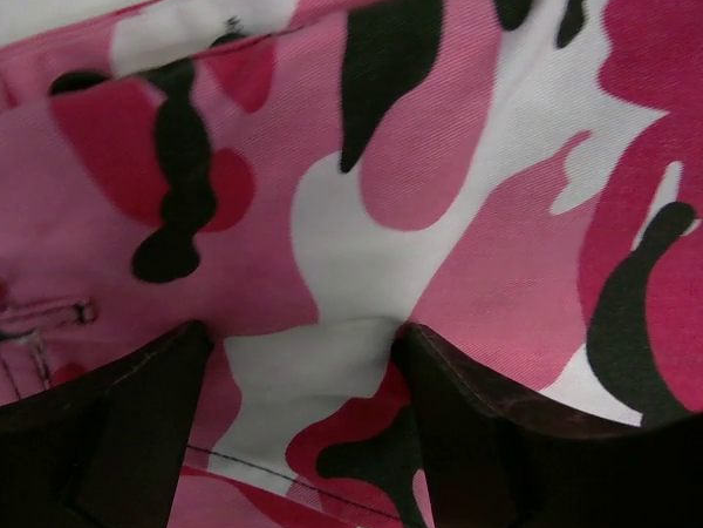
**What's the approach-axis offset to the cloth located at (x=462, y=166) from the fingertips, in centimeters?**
2.2

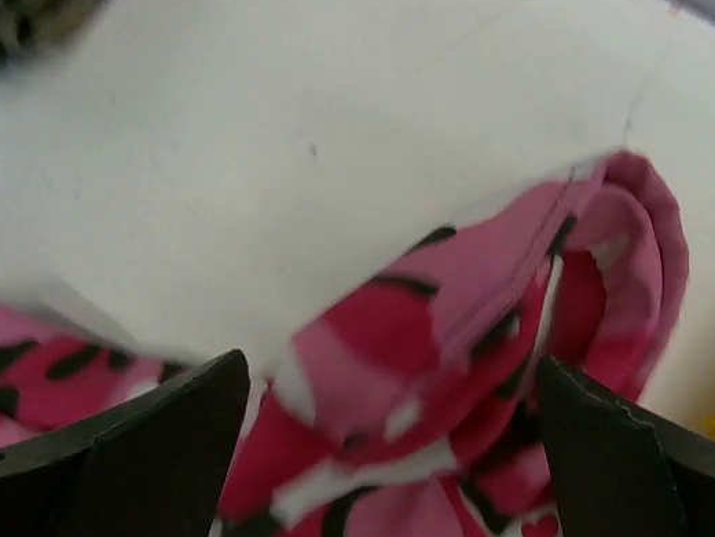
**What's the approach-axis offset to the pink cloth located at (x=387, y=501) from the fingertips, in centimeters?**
1.3

